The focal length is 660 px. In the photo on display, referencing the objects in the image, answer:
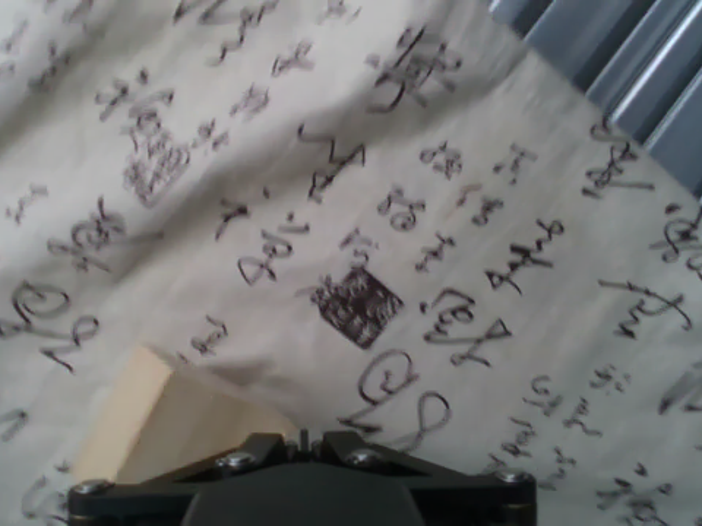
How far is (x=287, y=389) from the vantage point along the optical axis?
30.7cm

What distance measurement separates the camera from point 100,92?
0.977 feet

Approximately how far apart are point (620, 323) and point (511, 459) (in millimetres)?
83

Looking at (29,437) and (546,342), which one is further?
(546,342)

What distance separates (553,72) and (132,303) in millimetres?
225

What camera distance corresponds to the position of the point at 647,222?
1.065ft

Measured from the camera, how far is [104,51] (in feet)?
0.973

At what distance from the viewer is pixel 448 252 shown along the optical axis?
317 mm

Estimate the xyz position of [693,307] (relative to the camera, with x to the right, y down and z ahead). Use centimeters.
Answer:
(16.2, 2.1, 32.7)

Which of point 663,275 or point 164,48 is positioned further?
point 663,275

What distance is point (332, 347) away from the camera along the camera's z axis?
0.310 metres

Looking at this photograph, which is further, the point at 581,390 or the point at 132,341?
the point at 581,390

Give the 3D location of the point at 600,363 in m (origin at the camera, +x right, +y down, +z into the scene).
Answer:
(0.119, 0.048, 0.326)

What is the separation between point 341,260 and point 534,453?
129 millimetres

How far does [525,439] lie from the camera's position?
0.319 metres

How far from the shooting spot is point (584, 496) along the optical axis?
0.323 meters

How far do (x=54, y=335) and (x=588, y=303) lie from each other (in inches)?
9.85

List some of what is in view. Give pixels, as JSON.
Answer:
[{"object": "block", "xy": [152, 428]}]
